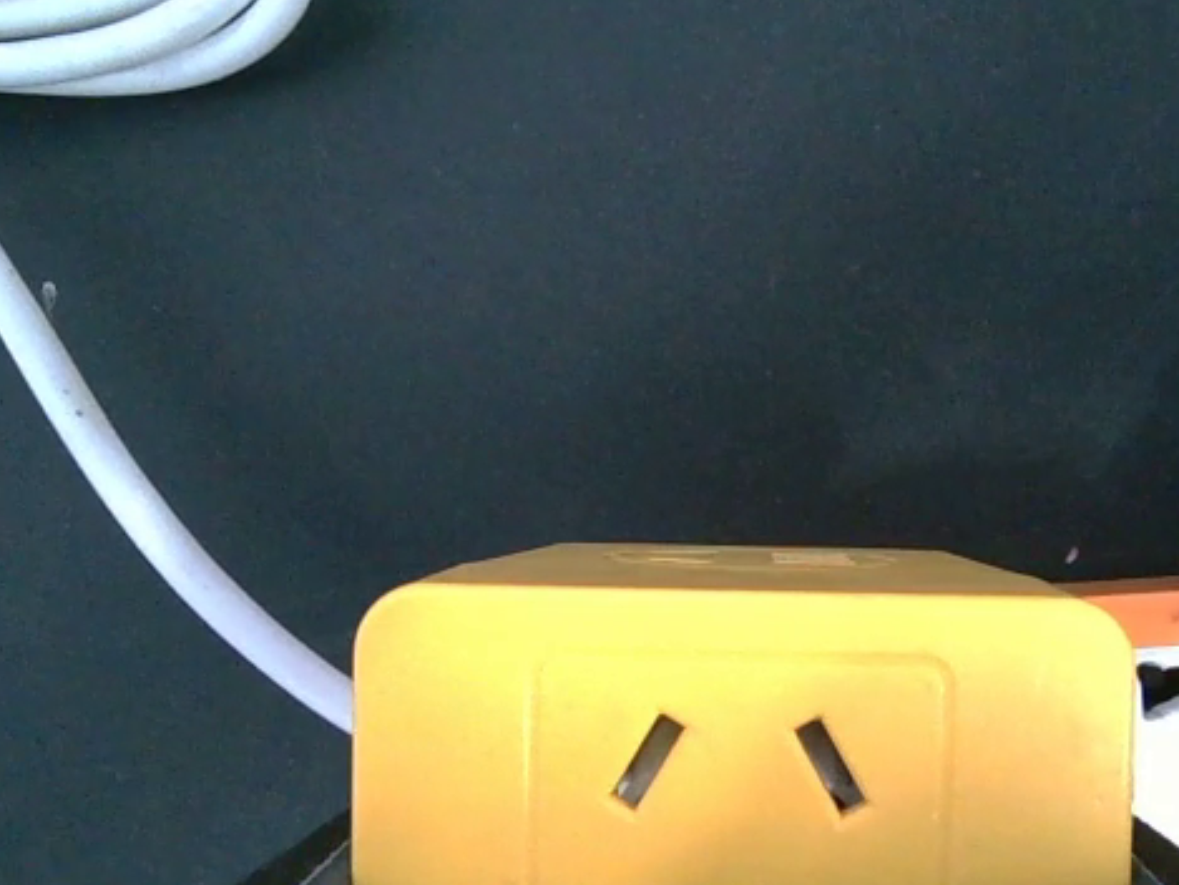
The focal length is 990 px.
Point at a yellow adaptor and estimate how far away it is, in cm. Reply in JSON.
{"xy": [742, 825], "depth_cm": 7.1}
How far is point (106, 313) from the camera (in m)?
0.178
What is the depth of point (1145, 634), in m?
0.133
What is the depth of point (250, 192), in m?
0.175
